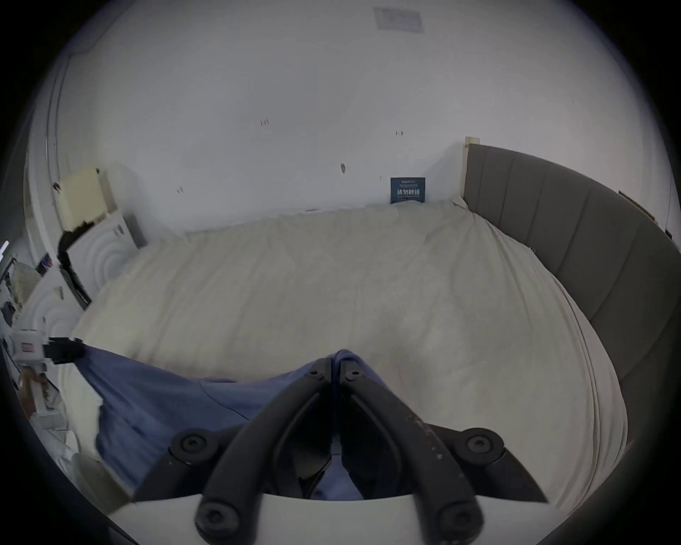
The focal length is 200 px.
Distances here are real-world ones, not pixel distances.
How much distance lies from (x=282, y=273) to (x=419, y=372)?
15.41 inches

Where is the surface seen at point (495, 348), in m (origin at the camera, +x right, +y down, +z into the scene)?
(0.259, 0.126, 0.258)

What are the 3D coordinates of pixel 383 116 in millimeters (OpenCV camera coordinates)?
(189, -694, 708)

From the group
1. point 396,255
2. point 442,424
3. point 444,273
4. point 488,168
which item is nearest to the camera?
point 442,424

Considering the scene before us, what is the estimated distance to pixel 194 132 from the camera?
27.95 inches

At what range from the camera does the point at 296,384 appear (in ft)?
0.259

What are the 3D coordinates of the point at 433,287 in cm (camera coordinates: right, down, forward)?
(19.6, 3.0, 39.6)

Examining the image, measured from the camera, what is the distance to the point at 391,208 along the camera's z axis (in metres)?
0.827

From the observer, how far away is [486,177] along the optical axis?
0.581 metres

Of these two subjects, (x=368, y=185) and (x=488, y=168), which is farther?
(x=368, y=185)

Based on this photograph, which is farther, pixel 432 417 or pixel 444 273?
pixel 444 273

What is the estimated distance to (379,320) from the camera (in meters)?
0.353

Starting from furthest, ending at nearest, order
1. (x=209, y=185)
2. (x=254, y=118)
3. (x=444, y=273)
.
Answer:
(x=209, y=185)
(x=254, y=118)
(x=444, y=273)

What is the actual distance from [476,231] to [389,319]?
1.531 feet

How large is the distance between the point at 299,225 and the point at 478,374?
740mm

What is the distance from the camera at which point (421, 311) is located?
352mm

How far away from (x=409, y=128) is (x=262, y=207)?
2.729 ft

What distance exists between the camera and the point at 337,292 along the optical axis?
424mm

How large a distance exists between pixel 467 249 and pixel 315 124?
803mm

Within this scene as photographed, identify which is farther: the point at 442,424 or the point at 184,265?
the point at 184,265

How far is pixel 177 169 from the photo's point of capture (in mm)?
824

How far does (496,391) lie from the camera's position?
0.205m

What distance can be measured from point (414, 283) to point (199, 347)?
0.474 metres
